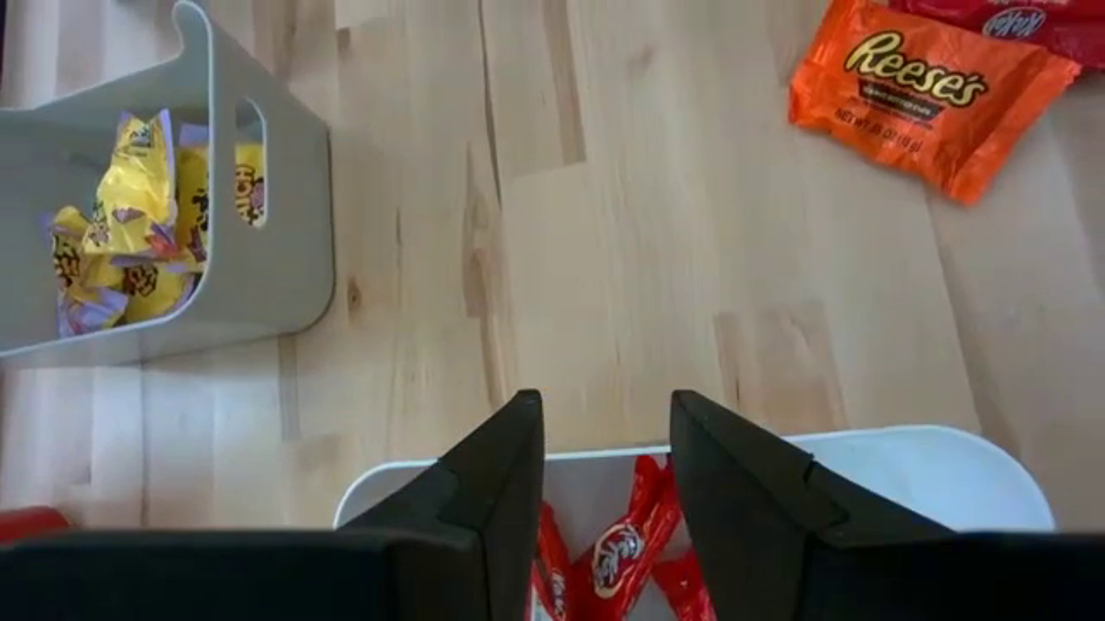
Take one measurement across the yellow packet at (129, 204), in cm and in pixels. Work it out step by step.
Real span: about 7.2 cm
Opposite edges: (129, 114), (129, 256)
Span in the image = 256 - 114 = 142 px
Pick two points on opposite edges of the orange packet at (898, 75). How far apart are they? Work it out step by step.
Real span: about 8.2 cm
Opposite edges: (815, 37), (1022, 133)
Span in the image = sqrt((1022 - 815)^2 + (133 - 37)^2) = 228 px
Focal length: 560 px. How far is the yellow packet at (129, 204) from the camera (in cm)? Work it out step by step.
Distance from the camera = focal length * real span / span in the image = 560 * 7.2 / 142 = 28.4 cm
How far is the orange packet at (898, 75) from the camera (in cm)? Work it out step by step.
Distance from the camera = focal length * real span / span in the image = 560 * 8.2 / 228 = 20.1 cm
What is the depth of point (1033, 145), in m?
0.21
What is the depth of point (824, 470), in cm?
7.2
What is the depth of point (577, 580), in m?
0.21
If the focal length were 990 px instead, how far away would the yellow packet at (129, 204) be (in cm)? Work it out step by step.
Distance from the camera = focal length * real span / span in the image = 990 * 7.2 / 142 = 50.2 cm
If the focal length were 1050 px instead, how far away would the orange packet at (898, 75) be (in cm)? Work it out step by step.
Distance from the camera = focal length * real span / span in the image = 1050 * 8.2 / 228 = 37.8 cm
